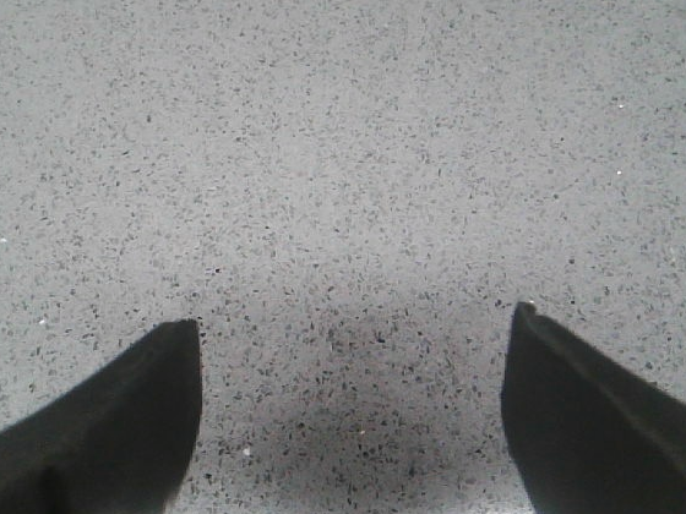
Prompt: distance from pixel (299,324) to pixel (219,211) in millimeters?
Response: 69 mm

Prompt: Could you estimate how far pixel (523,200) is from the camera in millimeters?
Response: 291 mm

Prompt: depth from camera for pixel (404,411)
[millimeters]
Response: 263 mm

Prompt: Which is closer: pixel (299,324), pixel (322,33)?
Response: Pixel (299,324)

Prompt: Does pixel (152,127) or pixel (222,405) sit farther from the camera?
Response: Pixel (152,127)

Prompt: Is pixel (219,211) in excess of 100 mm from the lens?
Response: Yes

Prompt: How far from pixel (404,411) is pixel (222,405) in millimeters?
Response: 79 mm

